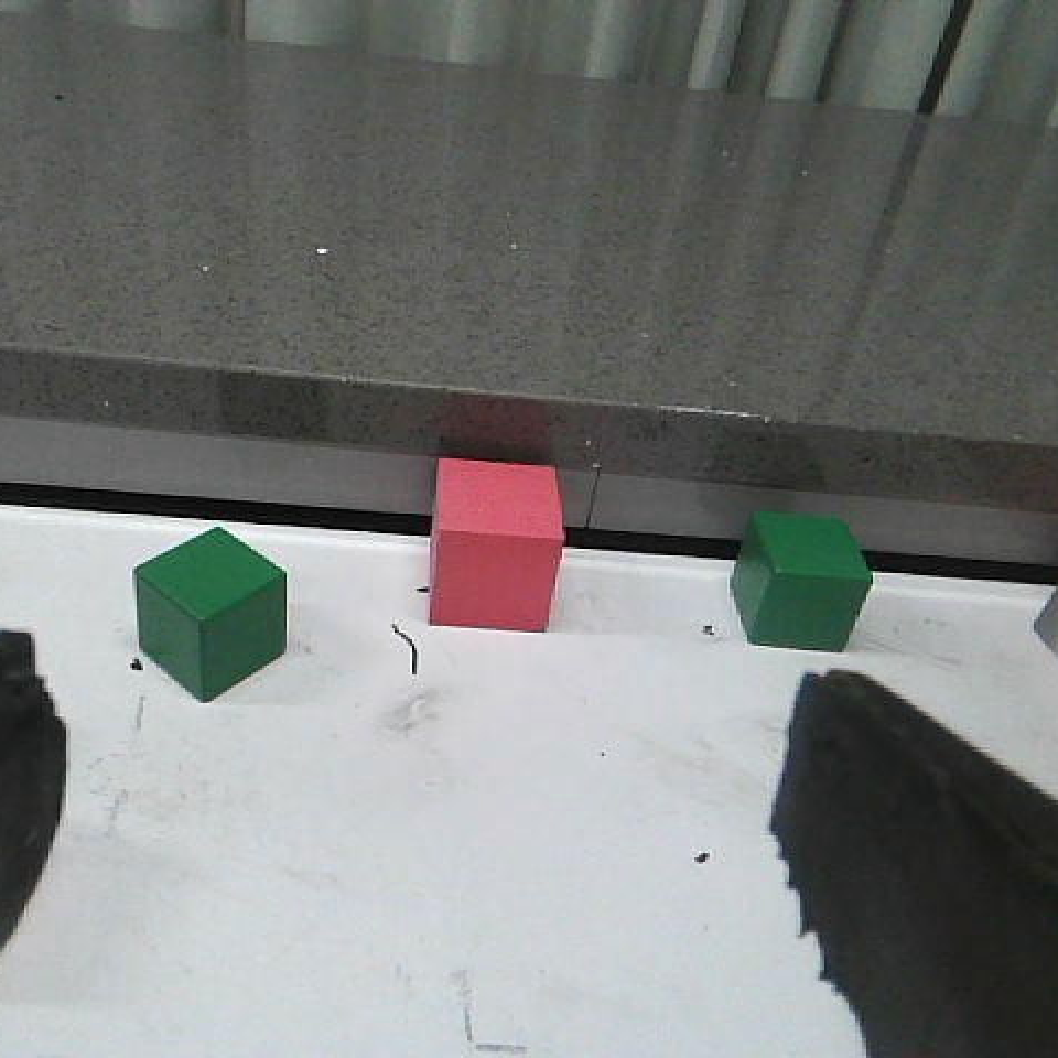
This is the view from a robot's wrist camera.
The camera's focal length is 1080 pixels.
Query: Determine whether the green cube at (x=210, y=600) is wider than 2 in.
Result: yes
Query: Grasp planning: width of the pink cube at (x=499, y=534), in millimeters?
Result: About 59 mm, judging by the image.
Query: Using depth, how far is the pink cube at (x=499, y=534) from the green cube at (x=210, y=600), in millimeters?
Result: Looks like 133 mm.
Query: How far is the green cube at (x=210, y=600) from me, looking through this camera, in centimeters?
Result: I'd say 45.8 cm.
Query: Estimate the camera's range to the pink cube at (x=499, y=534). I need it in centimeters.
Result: About 49.7 cm.
